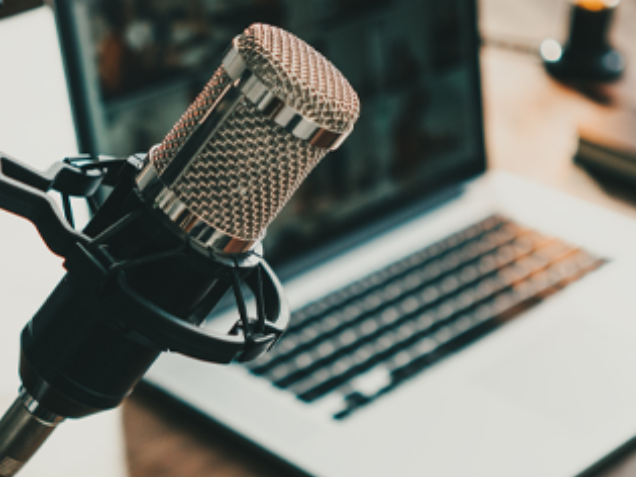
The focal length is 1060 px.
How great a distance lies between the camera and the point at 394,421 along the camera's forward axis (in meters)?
0.70

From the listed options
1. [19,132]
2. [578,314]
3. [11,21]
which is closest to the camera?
[578,314]

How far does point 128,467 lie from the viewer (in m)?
0.68

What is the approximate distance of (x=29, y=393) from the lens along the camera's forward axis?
1.40ft

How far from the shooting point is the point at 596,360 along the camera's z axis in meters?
0.77

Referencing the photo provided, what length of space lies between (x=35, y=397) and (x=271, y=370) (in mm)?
322

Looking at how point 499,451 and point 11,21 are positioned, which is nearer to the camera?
point 499,451

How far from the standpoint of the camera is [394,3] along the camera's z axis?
2.99ft

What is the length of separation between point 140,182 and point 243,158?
0.05 meters

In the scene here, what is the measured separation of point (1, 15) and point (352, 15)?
6.19 ft

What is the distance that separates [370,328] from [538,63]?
58 cm

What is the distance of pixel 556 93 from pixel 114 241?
88 cm

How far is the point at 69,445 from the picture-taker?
0.69 metres

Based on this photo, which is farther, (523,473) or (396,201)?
(396,201)

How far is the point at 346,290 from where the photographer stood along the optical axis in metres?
0.83

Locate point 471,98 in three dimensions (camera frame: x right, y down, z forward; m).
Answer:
(0.14, -0.13, 0.98)

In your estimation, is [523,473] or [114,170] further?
[523,473]

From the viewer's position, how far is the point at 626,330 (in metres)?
0.80

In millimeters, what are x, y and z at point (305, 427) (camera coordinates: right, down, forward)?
(-8, 121, 685)

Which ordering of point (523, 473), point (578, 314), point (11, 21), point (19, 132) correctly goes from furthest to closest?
point (11, 21)
point (19, 132)
point (578, 314)
point (523, 473)

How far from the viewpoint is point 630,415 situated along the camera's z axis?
28.0 inches

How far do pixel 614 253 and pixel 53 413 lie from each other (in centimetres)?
59

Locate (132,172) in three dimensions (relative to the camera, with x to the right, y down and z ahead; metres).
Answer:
(-0.07, -0.03, 0.40)
